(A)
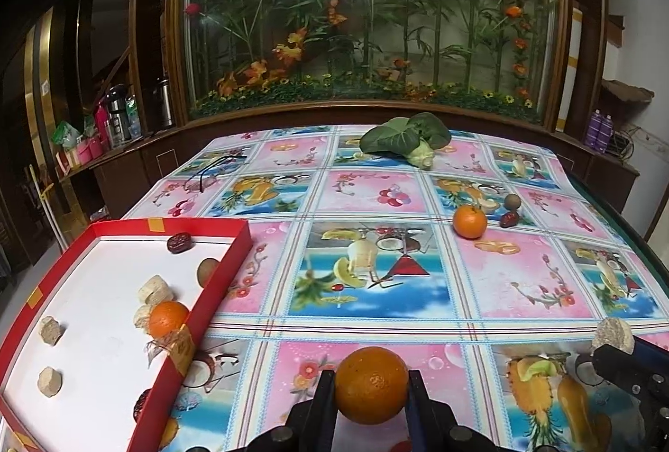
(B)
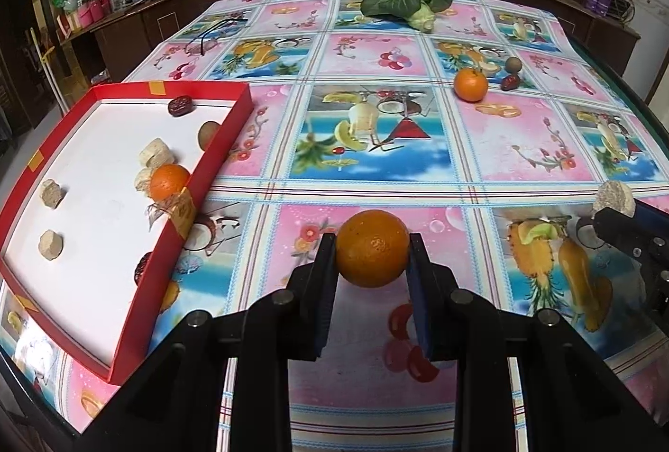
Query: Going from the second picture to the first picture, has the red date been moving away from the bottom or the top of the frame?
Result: the top
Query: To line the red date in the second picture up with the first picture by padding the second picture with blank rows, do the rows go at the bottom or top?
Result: top
